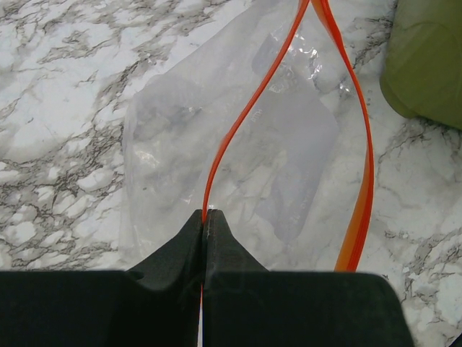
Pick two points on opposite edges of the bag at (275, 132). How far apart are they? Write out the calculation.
Real span ≈ 29.9 cm
Opposite edges: (125, 128), (370, 136)
Span in the image = √((370 − 125)² + (136 − 128)²) = 245 px
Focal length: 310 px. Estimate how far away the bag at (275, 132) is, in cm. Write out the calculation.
Depth = focal length × real span ÷ span in the image = 310 × 29.9 ÷ 245 = 37.8 cm
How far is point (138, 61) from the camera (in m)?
0.394
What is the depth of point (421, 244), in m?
0.356
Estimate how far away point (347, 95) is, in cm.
40.4
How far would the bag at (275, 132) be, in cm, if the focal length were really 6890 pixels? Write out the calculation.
Depth = focal length × real span ÷ span in the image = 6890 × 29.9 ÷ 245 = 840.9 cm
